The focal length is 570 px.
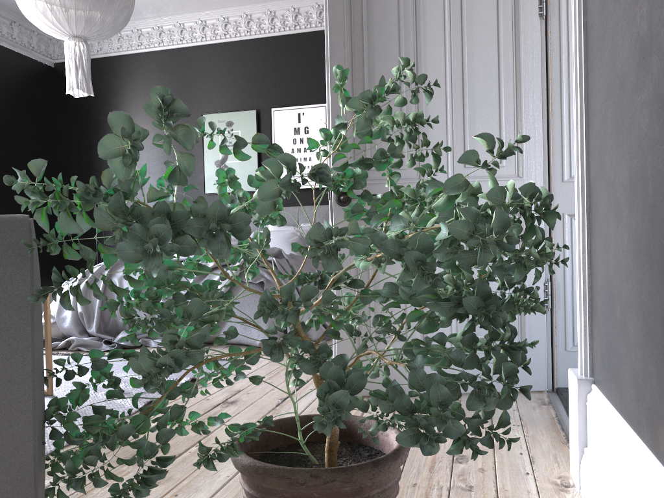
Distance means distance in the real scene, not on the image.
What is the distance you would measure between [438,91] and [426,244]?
2.29 metres

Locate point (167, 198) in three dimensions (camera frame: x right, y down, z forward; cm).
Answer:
(-36, -14, 127)

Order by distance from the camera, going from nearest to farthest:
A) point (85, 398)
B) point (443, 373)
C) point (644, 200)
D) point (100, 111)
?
point (443, 373), point (85, 398), point (644, 200), point (100, 111)

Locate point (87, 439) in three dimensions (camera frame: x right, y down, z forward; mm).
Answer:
(-452, 330, 1061)

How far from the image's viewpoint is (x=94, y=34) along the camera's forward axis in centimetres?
396

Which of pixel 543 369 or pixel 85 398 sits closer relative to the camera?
pixel 85 398

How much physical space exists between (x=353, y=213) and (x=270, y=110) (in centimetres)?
662

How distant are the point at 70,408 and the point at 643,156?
3.90 feet

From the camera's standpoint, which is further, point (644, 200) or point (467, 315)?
point (644, 200)

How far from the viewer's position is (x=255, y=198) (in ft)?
2.62

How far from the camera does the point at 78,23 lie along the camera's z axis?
3.81 meters

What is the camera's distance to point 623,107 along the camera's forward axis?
1.29 meters

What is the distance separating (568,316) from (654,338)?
1867mm

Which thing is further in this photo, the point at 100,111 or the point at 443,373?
the point at 100,111

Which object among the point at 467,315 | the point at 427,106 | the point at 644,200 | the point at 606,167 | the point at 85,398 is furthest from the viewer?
the point at 427,106

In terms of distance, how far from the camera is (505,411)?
2.51 feet

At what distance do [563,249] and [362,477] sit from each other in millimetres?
2176

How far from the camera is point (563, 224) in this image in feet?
9.41

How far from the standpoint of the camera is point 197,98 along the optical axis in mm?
7731

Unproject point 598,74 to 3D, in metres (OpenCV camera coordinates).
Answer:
(0.71, -0.50, 1.54)

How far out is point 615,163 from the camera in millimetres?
1377

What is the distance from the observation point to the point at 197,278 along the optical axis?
4756 mm

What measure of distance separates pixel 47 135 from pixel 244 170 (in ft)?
9.78
